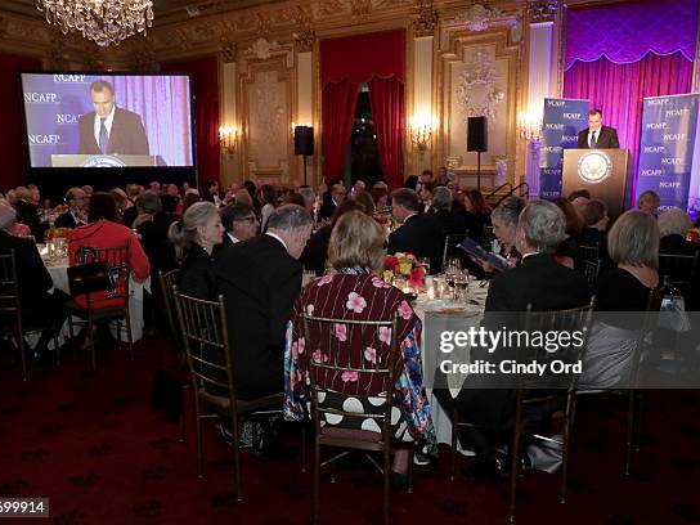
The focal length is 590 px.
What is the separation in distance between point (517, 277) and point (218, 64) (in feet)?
39.9

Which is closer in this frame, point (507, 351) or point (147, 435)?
point (507, 351)

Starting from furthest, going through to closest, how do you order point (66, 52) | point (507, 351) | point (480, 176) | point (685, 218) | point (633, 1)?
point (66, 52) → point (480, 176) → point (633, 1) → point (685, 218) → point (507, 351)

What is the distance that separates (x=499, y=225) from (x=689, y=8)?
7.13 m

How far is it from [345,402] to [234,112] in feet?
38.5

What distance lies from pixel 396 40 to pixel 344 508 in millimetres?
9703

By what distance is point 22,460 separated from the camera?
135 inches

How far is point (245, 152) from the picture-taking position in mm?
13399

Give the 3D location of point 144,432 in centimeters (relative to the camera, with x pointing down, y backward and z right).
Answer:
(109, -375, -131)

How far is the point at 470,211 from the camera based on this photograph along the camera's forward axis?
6.85 metres

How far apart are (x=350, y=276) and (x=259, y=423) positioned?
1.41 m

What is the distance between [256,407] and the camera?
3052 mm

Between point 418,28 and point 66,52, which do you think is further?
point 66,52

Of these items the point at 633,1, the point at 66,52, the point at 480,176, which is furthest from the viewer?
the point at 66,52

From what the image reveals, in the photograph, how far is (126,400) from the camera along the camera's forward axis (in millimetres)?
4249

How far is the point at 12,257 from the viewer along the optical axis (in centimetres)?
438

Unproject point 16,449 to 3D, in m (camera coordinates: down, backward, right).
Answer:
(1.13, -3.54, -2.01)

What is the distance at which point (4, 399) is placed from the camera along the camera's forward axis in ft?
14.0

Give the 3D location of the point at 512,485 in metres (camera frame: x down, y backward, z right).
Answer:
(1.05, -2.77, 0.77)

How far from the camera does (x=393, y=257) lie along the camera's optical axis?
3.99 metres

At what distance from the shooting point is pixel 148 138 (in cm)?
1276

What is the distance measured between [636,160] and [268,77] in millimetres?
7532
